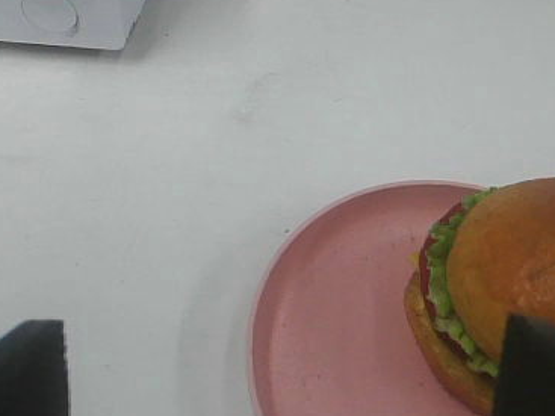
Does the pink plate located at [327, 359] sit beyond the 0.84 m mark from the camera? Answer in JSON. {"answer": false}
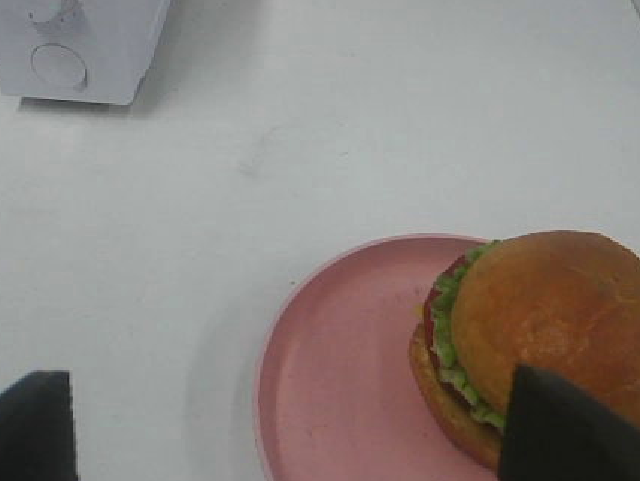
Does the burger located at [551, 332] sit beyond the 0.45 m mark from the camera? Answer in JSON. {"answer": false}
